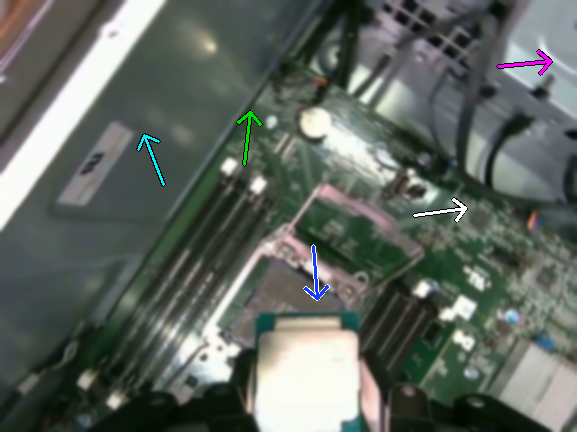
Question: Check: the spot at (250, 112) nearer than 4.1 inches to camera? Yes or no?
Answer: no

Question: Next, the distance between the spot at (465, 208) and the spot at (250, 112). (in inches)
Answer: around 6.1 inches

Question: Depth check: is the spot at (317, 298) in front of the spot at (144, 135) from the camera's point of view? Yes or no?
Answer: no

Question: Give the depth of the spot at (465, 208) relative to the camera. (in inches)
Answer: around 9.2 inches

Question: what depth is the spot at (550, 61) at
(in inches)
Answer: around 6.0 inches

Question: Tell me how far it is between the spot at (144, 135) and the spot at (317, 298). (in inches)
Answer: around 5.5 inches

